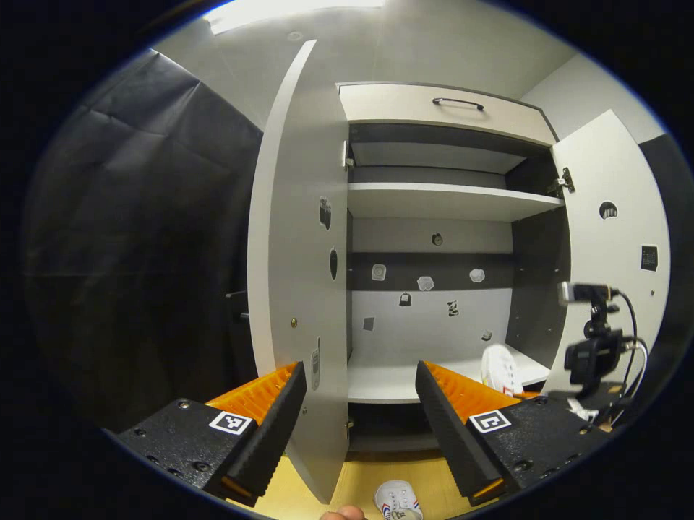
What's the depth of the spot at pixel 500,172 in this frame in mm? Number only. 552
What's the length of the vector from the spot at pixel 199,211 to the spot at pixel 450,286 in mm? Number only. 771
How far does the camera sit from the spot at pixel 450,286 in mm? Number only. 587
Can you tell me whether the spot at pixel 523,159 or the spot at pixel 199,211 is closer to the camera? spot at pixel 523,159
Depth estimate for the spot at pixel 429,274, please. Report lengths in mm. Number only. 593
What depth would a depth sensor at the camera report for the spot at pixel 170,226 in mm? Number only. 491
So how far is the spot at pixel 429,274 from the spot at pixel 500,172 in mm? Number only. 435
